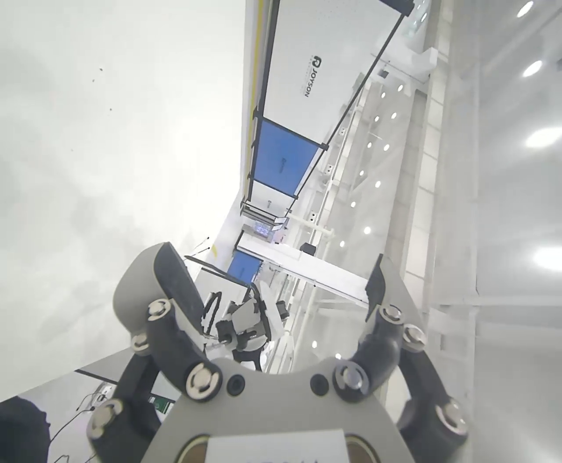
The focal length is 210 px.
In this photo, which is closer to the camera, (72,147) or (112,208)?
(72,147)

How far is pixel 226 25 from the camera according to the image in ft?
0.961

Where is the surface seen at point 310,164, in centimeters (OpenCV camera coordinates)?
(48.1, -110.7, 275.4)

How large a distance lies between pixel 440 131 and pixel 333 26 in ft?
13.699

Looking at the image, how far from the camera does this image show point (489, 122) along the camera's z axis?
3.299 metres

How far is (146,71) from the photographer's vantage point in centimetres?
20.0

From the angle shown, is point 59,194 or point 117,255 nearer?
point 59,194

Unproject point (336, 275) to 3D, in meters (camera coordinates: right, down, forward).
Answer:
(1.325, 0.690, 4.363)

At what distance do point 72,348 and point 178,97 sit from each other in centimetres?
37.7

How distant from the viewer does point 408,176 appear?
179.33 inches

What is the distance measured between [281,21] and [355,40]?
0.643 m

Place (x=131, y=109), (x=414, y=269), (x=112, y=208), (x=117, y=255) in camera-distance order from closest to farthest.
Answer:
(x=131, y=109) → (x=112, y=208) → (x=117, y=255) → (x=414, y=269)

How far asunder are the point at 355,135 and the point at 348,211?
2477 millimetres

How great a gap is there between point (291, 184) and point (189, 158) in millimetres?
3003

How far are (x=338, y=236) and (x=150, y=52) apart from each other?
6175mm

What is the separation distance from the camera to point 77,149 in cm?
16.8

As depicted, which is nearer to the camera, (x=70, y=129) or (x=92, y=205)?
(x=70, y=129)

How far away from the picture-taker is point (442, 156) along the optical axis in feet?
13.510

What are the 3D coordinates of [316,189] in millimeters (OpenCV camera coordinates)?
(1237, -1680, 6093)

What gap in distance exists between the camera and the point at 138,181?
0.864ft

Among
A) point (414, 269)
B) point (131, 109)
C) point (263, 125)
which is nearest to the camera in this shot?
point (131, 109)

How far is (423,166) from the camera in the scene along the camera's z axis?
13.366ft

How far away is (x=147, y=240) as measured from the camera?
0.351 m
